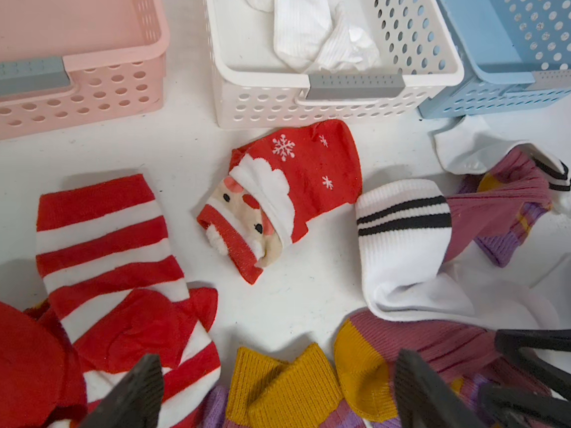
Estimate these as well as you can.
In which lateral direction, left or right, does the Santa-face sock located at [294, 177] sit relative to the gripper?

Right.

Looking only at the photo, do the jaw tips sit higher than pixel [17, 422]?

Yes.

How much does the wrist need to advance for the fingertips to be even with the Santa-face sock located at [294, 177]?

19.5 cm.

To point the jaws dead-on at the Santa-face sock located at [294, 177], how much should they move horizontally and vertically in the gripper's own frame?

1.2 cm to the right / 3.9 cm down.

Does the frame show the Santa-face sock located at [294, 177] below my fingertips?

No.

